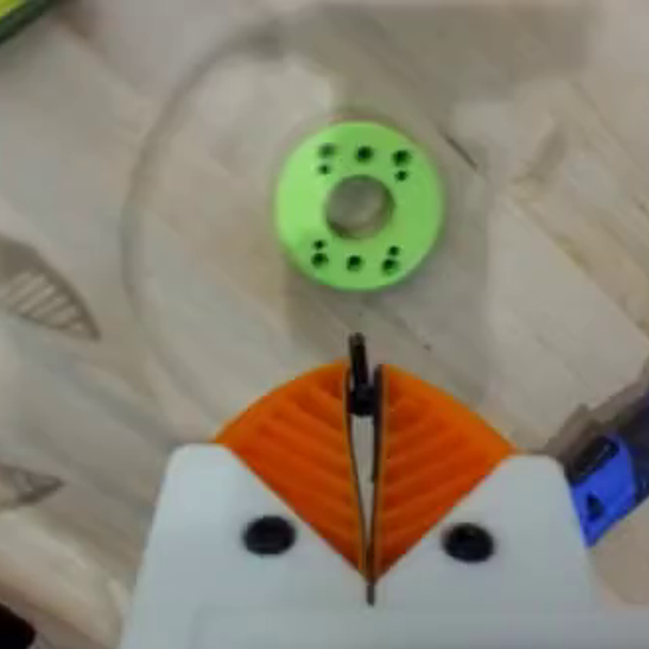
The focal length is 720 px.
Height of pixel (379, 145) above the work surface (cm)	2.1
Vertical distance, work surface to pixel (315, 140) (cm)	2.1
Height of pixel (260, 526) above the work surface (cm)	29.9
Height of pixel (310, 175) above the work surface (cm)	2.1
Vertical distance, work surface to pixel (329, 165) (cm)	2.0
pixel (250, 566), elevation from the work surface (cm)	30.7
